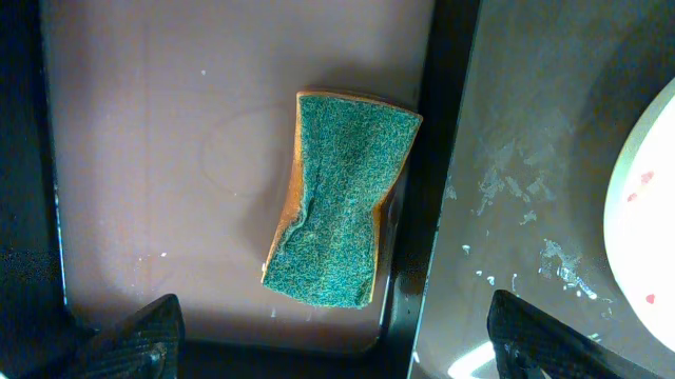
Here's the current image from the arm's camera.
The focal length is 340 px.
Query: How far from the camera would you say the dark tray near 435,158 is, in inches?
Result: That's 6 inches.
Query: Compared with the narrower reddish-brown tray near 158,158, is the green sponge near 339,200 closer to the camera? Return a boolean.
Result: True
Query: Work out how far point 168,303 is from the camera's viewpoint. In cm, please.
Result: Approximately 9 centimeters.
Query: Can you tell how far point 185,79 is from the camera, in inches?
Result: I'd say 6 inches.
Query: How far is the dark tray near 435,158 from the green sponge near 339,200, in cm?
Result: Roughly 5 centimeters in a straight line.
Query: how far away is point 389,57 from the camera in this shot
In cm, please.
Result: It's roughly 16 centimeters from the lens.
